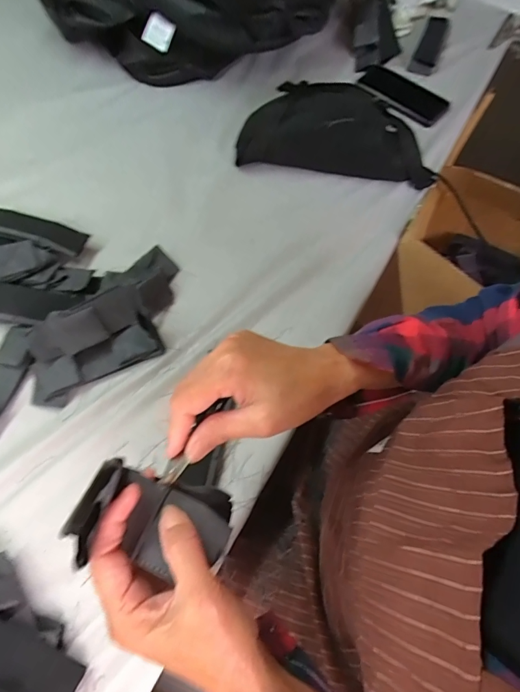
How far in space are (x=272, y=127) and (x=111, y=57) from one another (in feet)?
1.152

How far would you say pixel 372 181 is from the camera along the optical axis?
630 millimetres

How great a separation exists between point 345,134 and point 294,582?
618mm

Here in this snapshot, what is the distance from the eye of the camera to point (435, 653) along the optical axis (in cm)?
18.9

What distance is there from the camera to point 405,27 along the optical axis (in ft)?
2.518

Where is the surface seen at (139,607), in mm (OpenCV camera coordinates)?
(-68, 147, 219)

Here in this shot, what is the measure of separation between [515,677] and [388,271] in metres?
0.482

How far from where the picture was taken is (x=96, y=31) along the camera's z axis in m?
0.679

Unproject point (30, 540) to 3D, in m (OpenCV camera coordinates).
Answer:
(-0.244, 0.207, 0.415)

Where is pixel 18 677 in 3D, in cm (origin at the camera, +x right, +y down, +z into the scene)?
(-21.1, 29.0, 34.1)

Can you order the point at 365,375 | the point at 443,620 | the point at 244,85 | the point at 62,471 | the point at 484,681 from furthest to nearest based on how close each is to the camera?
the point at 244,85 → the point at 62,471 → the point at 365,375 → the point at 443,620 → the point at 484,681

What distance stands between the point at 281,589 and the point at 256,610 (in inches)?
1.43

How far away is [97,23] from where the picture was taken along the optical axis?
0.667m

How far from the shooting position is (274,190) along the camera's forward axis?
22.60 inches

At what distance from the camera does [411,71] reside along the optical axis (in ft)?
2.319

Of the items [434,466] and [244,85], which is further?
[244,85]

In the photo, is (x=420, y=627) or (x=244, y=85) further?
(x=244, y=85)

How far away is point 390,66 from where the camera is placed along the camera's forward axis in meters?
0.723

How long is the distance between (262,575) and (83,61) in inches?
35.81

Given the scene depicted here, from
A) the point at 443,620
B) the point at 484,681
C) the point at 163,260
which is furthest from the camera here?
the point at 163,260

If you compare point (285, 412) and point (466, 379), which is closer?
point (285, 412)

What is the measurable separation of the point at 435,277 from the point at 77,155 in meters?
0.600

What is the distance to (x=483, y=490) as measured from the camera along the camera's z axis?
219 mm
